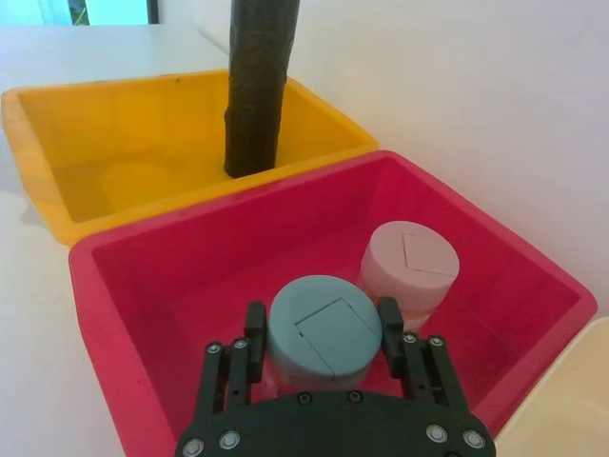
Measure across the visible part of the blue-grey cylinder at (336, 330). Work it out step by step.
Real size ~ 4.8 cm
Edges: (267, 330), (381, 330)
Size in pixels = 381 - 267 = 114 px
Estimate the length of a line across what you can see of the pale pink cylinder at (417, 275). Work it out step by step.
Real size ~ 4.7 cm
Edges: (372, 235), (443, 299)
Size in pixels = sqrt((443 - 372)**2 + (299 - 235)**2) = 96 px
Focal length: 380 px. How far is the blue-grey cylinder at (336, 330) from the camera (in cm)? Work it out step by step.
Depth = focal length * real size / size in pixels = 380 * 4.8 / 114 = 16.0 cm
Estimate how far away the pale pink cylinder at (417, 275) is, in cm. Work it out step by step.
Depth = focal length * real size / size in pixels = 380 * 4.7 / 96 = 18.6 cm
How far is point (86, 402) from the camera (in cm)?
19.6
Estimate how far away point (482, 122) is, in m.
0.292
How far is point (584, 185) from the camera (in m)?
0.249
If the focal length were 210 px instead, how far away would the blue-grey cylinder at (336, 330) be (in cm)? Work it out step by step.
Depth = focal length * real size / size in pixels = 210 * 4.8 / 114 = 8.8 cm
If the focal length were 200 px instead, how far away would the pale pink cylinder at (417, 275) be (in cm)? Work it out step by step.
Depth = focal length * real size / size in pixels = 200 * 4.7 / 96 = 9.8 cm
